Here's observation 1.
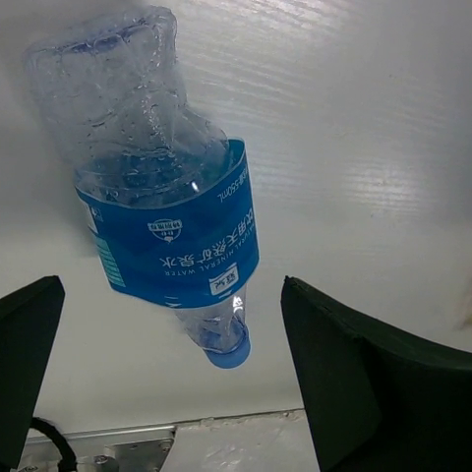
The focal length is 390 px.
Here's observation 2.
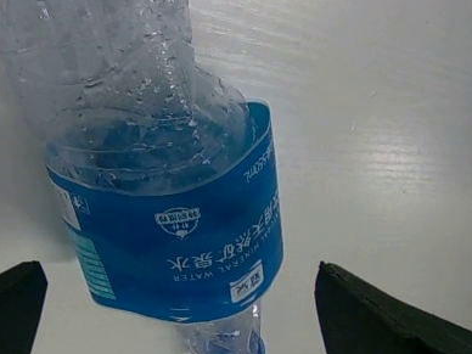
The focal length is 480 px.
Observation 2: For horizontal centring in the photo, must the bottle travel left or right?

Right

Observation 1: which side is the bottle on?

Left

